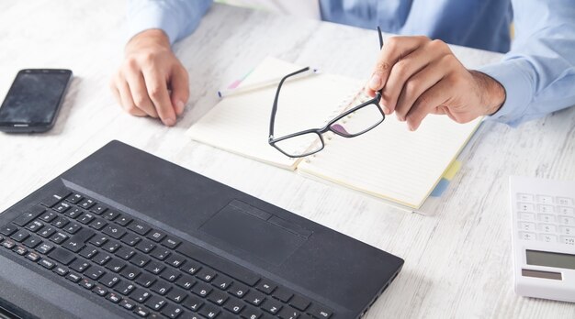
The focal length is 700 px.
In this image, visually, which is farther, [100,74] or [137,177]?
[100,74]

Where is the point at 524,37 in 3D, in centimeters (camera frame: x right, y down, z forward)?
(37, -19, 110)

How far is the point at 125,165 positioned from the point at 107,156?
0.04 metres

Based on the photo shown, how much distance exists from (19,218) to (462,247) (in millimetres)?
524

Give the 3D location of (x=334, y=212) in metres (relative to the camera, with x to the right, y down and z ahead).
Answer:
(0.06, 0.07, 0.87)

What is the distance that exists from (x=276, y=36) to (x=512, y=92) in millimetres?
427

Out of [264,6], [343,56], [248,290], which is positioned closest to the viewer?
[248,290]

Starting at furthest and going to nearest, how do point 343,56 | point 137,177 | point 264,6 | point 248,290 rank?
point 264,6 → point 343,56 → point 137,177 → point 248,290

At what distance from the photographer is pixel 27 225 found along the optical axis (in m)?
0.82

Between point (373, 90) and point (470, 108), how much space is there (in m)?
0.15

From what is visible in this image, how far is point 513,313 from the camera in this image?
2.42 ft

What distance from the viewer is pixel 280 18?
126 cm

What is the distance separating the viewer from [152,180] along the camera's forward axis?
2.94 ft

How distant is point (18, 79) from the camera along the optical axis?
3.66 ft

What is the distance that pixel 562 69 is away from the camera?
102 cm

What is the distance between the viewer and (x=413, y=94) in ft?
2.80

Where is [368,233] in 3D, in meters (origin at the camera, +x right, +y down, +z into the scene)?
(0.10, 0.09, 0.84)

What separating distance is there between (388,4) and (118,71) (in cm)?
56

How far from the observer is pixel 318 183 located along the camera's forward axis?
3.00ft

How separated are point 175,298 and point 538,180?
0.46 metres

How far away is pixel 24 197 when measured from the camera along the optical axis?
2.93 feet

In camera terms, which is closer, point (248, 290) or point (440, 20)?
point (248, 290)
